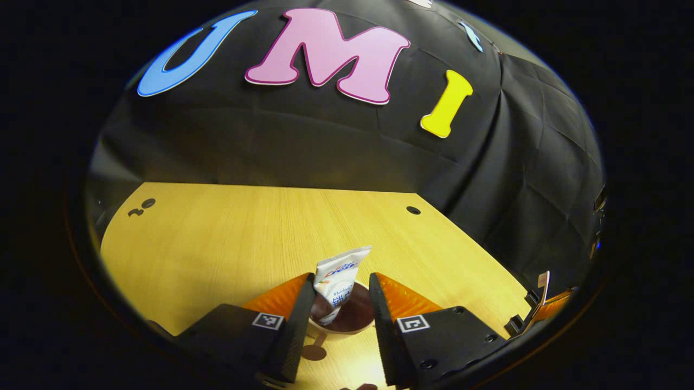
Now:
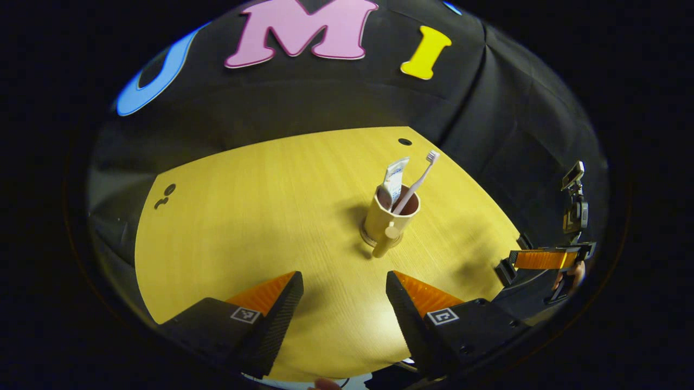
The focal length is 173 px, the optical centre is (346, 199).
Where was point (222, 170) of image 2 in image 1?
[205, 203]
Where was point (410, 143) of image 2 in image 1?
[418, 212]
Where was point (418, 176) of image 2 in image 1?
[426, 245]
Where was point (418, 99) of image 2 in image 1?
[431, 161]
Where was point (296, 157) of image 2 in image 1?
[292, 210]
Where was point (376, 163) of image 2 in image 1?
[380, 227]
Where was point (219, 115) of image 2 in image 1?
[220, 138]
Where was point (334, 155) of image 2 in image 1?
[336, 215]
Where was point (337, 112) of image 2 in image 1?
[347, 167]
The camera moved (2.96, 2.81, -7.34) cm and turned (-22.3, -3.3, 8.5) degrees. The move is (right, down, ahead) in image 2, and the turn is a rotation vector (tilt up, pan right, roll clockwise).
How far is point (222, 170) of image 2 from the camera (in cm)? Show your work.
Match in image 1: (205, 203)
Lens distortion: too large to triangulate
Depth by eye ~ 42.0 cm
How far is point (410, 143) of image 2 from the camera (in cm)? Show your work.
Match in image 1: (418, 212)
Lens distortion: too large to triangulate
Depth by eye ~ 61.5 cm
